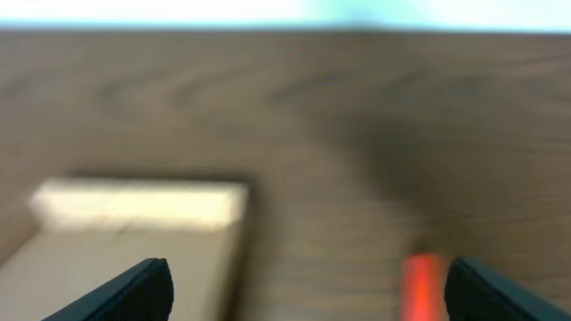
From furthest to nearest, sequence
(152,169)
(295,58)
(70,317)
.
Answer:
1. (295,58)
2. (152,169)
3. (70,317)

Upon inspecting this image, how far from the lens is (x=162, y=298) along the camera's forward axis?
94 mm

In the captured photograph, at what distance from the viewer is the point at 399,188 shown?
0.369 m

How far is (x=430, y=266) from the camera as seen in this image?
0.312 meters

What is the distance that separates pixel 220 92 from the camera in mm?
424

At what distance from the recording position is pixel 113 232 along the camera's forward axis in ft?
1.151

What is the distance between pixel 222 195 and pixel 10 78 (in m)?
0.321

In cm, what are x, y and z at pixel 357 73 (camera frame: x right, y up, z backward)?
(8.5, 10.3, -42.3)

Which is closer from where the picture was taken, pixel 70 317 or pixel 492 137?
pixel 70 317

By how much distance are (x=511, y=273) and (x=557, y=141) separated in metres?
0.158

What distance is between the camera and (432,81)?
41.3 cm

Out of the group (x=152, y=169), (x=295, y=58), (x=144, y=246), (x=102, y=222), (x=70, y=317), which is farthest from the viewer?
(x=295, y=58)

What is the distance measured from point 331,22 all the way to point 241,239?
0.914ft

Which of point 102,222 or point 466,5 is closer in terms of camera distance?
point 102,222

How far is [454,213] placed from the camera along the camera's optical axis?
0.356m

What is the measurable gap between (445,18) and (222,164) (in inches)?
12.38

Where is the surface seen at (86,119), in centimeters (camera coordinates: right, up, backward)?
(-22.5, 4.7, -42.1)

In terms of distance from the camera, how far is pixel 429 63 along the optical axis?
42.2cm

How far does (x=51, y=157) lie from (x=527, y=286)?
0.501 m

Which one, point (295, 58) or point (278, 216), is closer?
point (278, 216)

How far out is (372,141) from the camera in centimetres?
39.0

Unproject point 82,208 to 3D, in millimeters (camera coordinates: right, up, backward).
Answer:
(-195, -46, -360)

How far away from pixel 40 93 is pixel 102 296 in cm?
45.6
